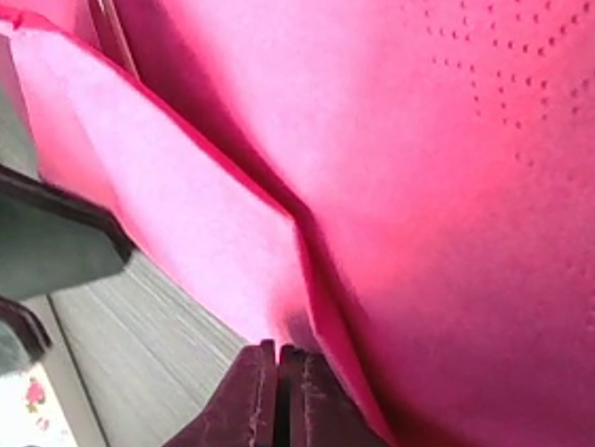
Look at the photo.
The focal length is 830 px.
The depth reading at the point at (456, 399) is 0.111 m.
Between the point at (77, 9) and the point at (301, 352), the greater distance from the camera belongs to the point at (77, 9).
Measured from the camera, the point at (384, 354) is 0.122 m away.
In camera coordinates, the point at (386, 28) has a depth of 0.091 m.
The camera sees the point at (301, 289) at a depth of 0.128 m.
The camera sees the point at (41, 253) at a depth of 0.220 m.
